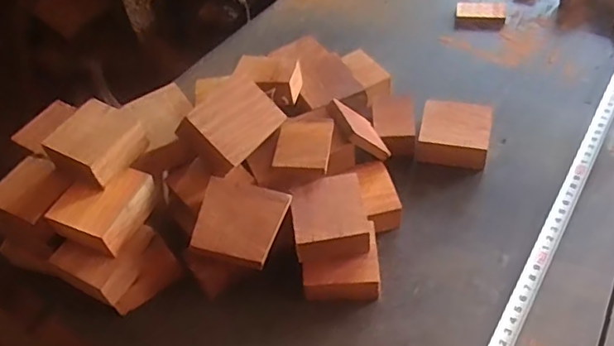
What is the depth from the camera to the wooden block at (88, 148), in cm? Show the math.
Edges: (66, 171), (129, 112)
Physical size across the line of sight ~ 6.6 cm
Apparent size = sqrt((129 - 66)**2 + (171 - 112)**2) = 86 px
Focal length ~ 550 px
Depth = focal length * physical size / apparent size = 550 * 6.6 / 86 = 42.2 cm
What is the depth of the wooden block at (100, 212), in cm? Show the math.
Edges: (136, 170), (75, 242)
Physical size across the line of sight ~ 7.1 cm
Apparent size = sqrt((136 - 75)**2 + (242 - 170)**2) = 94 px
Depth = focal length * physical size / apparent size = 550 * 7.1 / 94 = 41.5 cm
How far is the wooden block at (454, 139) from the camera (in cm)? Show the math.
Edges: (420, 128), (490, 139)
Physical size across the line of sight ~ 6.5 cm
Apparent size = sqrt((490 - 420)**2 + (139 - 128)**2) = 71 px
Depth = focal length * physical size / apparent size = 550 * 6.5 / 71 = 50.4 cm
